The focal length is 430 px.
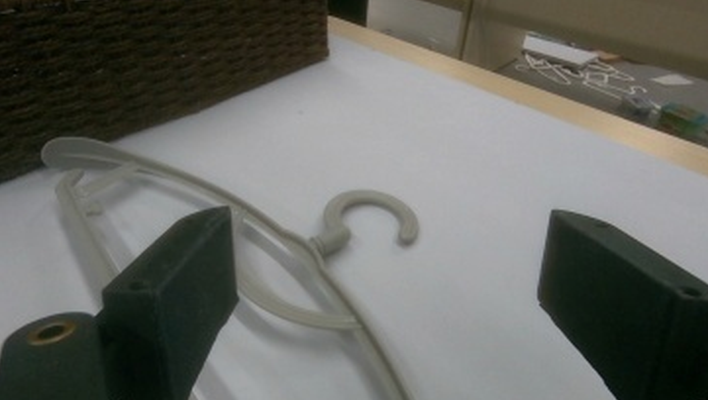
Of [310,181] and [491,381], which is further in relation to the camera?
[310,181]

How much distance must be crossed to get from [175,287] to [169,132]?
345mm

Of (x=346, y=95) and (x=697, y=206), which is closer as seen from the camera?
(x=697, y=206)

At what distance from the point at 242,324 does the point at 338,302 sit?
55 millimetres

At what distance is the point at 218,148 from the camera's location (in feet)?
1.192

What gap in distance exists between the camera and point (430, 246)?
284mm

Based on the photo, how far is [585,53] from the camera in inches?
85.84

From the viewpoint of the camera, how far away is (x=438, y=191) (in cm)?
32.9

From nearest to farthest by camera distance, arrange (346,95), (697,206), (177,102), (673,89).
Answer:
(697,206)
(177,102)
(346,95)
(673,89)

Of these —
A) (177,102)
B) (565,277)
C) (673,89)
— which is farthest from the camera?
(673,89)

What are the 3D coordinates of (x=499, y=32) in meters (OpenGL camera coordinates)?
(0.666, 0.770, -1.965)

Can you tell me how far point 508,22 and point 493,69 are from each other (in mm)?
440

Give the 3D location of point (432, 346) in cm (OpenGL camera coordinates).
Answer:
(4.2, -7.9, -22.9)

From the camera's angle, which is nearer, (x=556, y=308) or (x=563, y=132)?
(x=556, y=308)

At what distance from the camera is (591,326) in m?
0.085

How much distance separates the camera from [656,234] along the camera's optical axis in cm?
29.9

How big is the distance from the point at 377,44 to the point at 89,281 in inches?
18.24

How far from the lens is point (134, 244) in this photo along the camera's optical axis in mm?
276

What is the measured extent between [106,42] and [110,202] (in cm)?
12.8

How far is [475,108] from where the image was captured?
428 millimetres

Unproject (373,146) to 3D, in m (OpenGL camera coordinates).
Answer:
(0.017, 0.047, -0.372)

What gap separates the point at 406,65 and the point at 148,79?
0.929ft

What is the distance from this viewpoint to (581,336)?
0.088m
